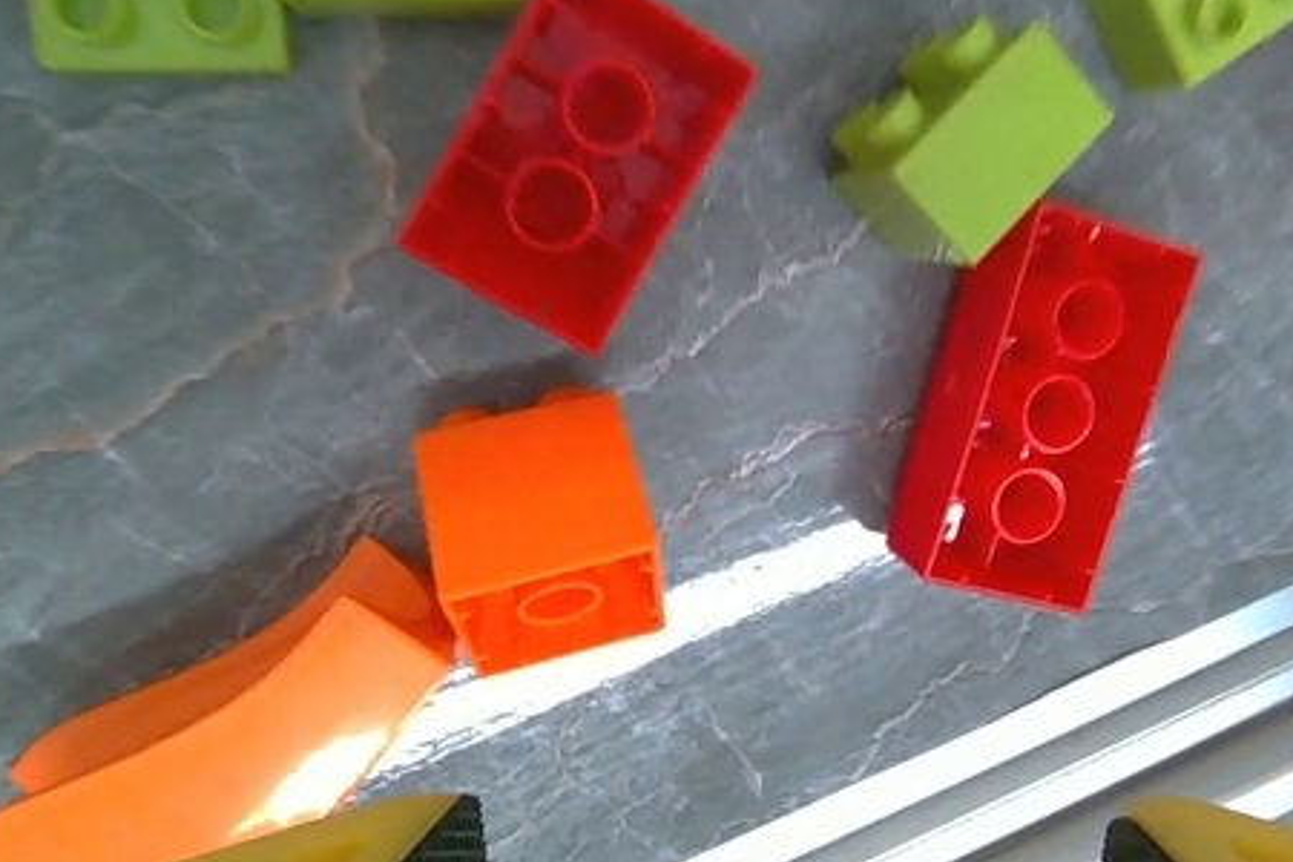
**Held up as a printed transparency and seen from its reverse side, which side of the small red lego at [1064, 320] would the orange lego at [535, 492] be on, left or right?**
right

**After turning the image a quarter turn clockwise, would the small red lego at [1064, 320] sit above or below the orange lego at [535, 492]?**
below

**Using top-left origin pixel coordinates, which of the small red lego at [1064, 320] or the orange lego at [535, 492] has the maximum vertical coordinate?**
the orange lego

